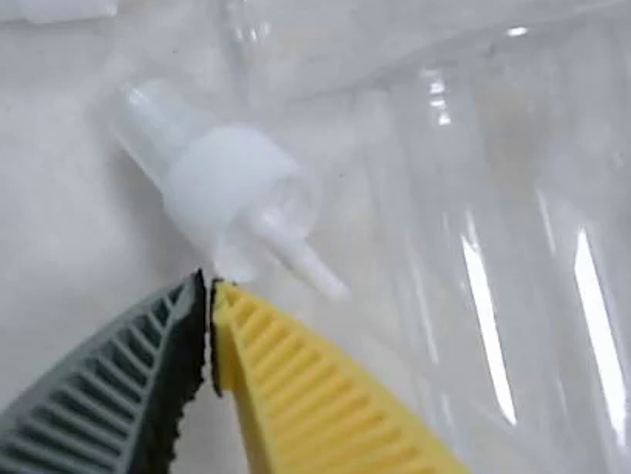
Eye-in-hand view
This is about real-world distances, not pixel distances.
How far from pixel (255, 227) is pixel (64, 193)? 4.6cm
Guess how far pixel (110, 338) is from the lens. 10.9cm
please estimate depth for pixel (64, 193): 14.9cm
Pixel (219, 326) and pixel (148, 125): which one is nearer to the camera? Pixel (219, 326)
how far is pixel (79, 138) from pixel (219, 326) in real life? 6.0cm
